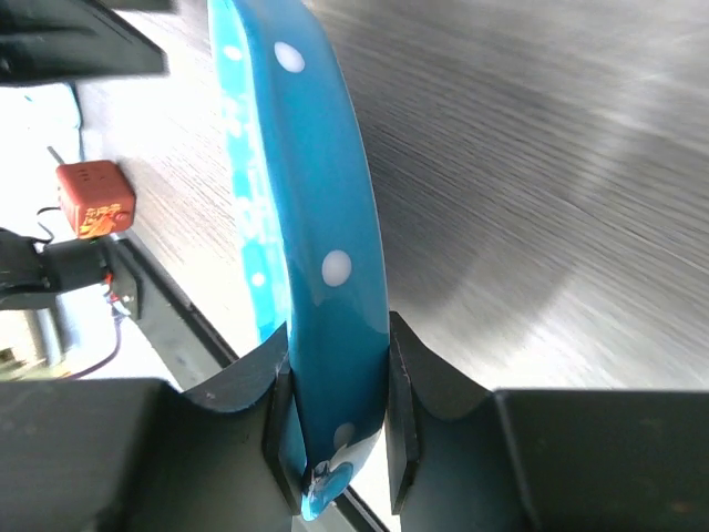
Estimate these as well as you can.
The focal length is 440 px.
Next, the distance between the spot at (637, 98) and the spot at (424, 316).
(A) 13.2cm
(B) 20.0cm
A
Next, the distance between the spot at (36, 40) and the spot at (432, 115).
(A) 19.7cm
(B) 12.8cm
A
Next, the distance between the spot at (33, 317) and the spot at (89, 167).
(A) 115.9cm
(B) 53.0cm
B
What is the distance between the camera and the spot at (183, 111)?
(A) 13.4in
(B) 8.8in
A
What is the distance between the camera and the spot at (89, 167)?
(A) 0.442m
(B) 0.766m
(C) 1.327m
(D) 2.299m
A
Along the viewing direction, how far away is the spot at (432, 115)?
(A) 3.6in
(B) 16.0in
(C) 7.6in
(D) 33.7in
C
